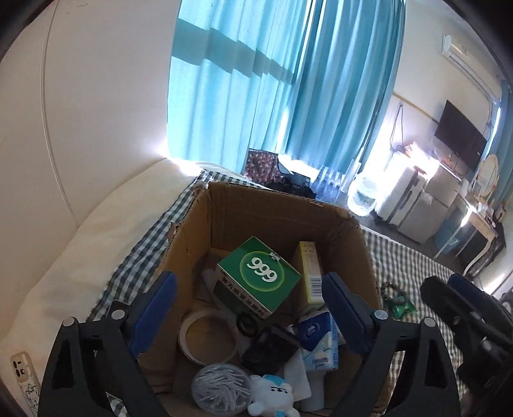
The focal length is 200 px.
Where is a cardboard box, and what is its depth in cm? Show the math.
Position in the image: (255, 280)
Opposite edges: (225, 257), (280, 304)
Apparent span = sqrt((280 - 225)**2 + (304 - 257)**2) = 72 px
Physical span ~ 8.8 cm
Distance from the camera = focal length * physical span / apparent span = 200 * 8.8 / 72 = 24.4 cm
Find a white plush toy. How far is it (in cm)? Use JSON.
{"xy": [268, 388], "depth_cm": 14.6}
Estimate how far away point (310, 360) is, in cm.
17.7
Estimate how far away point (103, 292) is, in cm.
24.1
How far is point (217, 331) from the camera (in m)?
0.25
